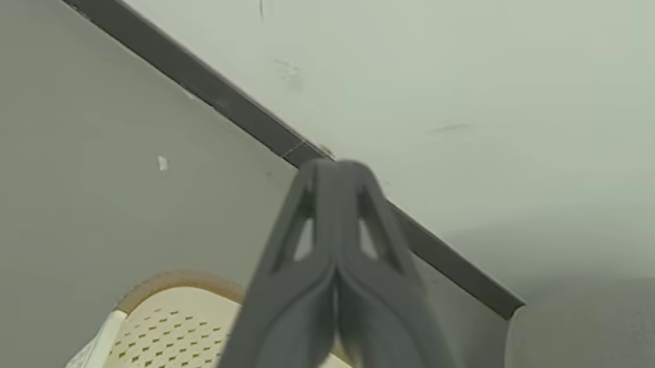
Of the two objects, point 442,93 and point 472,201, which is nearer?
point 442,93

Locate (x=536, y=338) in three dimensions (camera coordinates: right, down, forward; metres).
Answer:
(0.222, 0.163, 0.682)

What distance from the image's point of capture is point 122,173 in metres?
0.611

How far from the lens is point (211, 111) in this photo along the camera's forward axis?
2.364 feet

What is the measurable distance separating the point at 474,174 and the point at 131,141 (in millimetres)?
382

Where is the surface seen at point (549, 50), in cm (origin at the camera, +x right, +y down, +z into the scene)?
(21.3, -12.7, 58.2)

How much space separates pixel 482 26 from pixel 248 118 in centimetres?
29.4

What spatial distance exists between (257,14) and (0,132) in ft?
0.849

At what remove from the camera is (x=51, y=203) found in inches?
21.73

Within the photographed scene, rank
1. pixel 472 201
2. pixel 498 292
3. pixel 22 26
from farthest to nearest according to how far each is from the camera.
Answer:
pixel 498 292 > pixel 472 201 > pixel 22 26

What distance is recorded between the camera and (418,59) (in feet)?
2.036

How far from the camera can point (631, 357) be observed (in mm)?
588

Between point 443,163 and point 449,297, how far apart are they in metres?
0.224

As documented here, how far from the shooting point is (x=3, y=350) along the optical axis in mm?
483

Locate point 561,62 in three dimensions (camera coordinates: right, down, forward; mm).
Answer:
(228, -116, 590)

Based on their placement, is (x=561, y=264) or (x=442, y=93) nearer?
(x=442, y=93)

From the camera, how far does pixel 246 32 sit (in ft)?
2.100

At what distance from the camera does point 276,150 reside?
755 mm

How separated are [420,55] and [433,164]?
6.21 inches

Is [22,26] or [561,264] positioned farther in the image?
[561,264]

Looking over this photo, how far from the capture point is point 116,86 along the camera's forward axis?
64.6 cm

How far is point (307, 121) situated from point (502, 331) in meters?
0.423

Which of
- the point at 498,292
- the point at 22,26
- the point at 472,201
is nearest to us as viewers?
the point at 22,26
